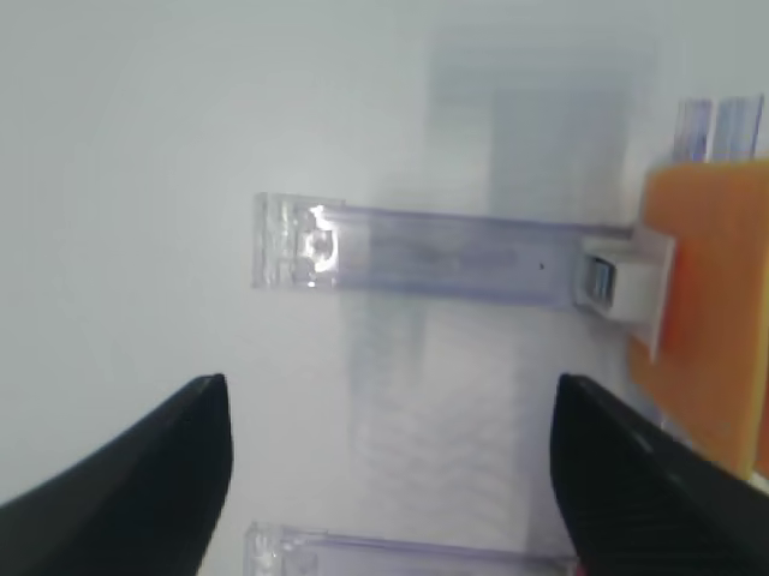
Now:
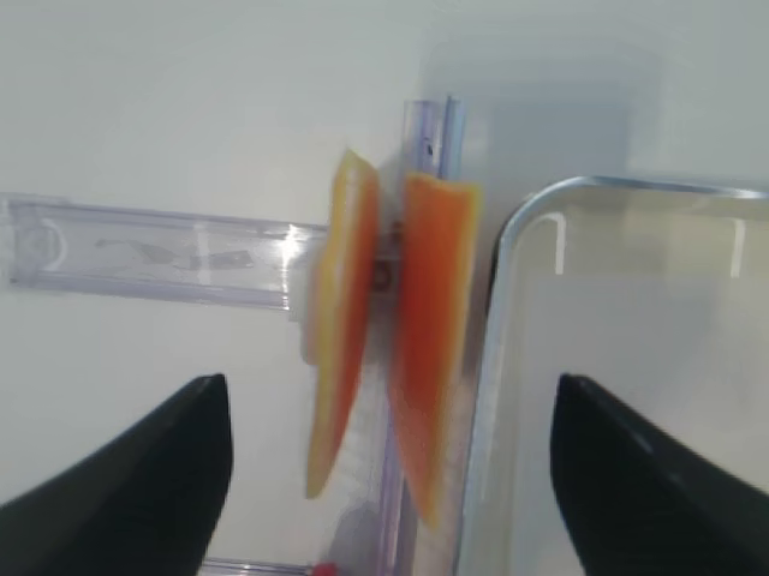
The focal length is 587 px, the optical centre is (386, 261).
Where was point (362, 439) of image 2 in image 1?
hidden
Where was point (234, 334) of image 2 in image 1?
[499, 328]
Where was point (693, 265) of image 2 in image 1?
out of view
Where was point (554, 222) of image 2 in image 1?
out of view
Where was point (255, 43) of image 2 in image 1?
[537, 50]
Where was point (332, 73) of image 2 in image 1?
[612, 77]
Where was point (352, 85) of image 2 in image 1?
[631, 88]
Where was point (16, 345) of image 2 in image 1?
[288, 340]
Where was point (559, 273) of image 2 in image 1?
out of view
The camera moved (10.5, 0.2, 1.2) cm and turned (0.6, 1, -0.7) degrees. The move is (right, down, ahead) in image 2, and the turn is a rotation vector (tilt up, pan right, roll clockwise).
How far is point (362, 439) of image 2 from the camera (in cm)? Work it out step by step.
Same point in image 1: hidden, so can't triangulate
Depth by eye ≈ 24.7 cm
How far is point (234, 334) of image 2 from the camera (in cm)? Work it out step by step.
Same point in image 1: (499, 328)
Lens distortion: small
Without the rotation = (499, 328) rotated by (-0.6, -1, 0.7) degrees = (488, 335)
Disparity in x = 488 − 234 = 254 px
Pixels from centre = 488 − 386 = 102 px
Depth = (focal length × move right − pixels from centre × move ahead) ÷ disparity = (587 × 10.5 − 102 × 1.2) ÷ 254 = (6163.5 − 122.4) ÷ 254 = 6041.1 ÷ 254 = 23.8 cm
